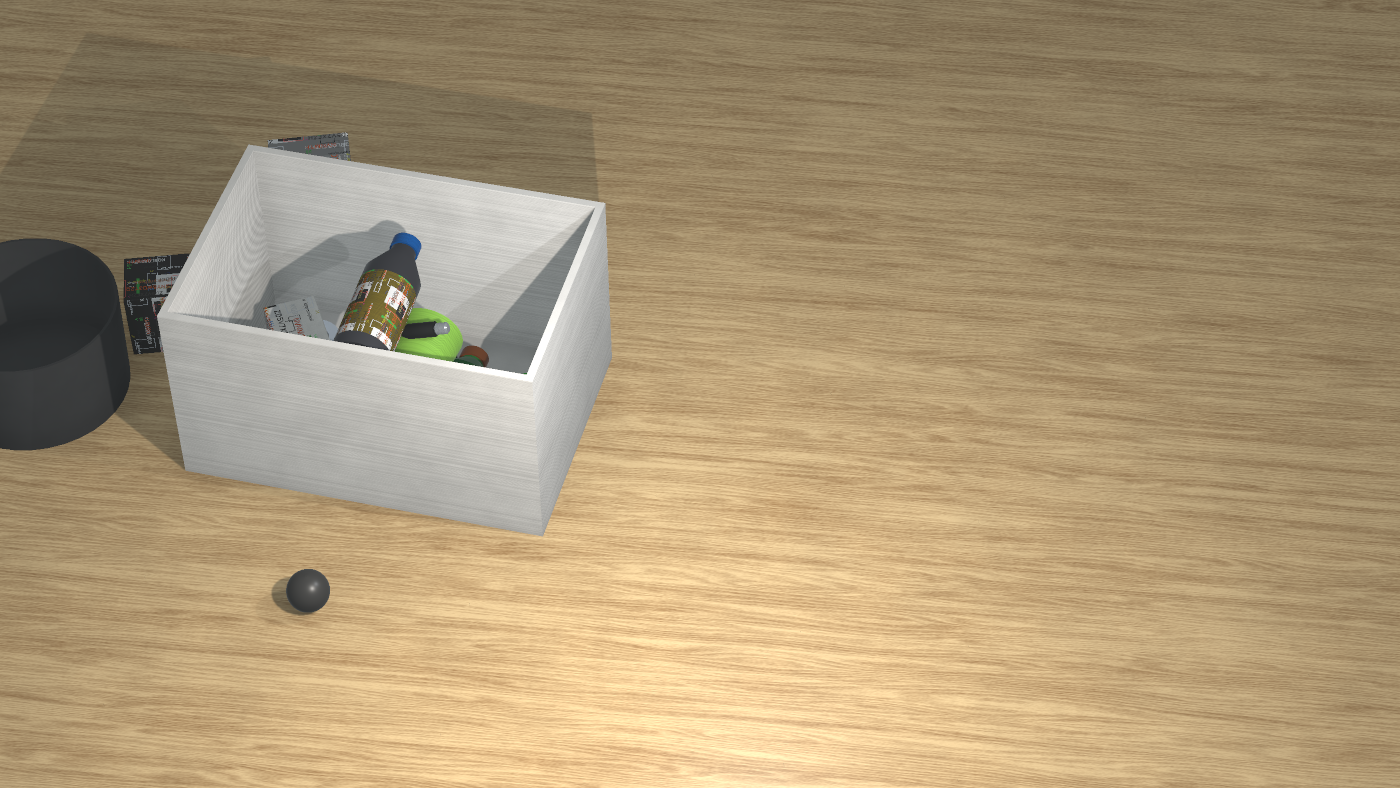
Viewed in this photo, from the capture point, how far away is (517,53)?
3.73 metres

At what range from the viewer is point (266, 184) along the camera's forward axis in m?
3.31

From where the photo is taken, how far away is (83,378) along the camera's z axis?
10.663ft

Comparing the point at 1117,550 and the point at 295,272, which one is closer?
the point at 1117,550

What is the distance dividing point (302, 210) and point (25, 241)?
11.59 inches

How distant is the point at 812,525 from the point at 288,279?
637 millimetres

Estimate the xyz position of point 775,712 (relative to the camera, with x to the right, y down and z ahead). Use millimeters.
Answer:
(72, 302, 3037)

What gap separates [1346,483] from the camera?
3.23 metres

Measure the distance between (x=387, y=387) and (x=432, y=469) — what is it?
0.11 m

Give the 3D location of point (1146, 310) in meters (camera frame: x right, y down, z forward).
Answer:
(0.476, -0.089, 3.414)

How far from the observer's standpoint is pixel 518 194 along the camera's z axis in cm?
322.7

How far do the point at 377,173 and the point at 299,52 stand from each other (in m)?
0.53

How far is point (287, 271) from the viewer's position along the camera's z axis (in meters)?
3.39

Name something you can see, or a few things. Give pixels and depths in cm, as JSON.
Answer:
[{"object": "bottle", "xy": [383, 297], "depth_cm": 315.8}]

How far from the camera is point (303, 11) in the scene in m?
3.79

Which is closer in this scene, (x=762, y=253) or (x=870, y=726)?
(x=870, y=726)

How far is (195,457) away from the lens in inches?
127.83

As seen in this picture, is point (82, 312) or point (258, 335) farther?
point (82, 312)
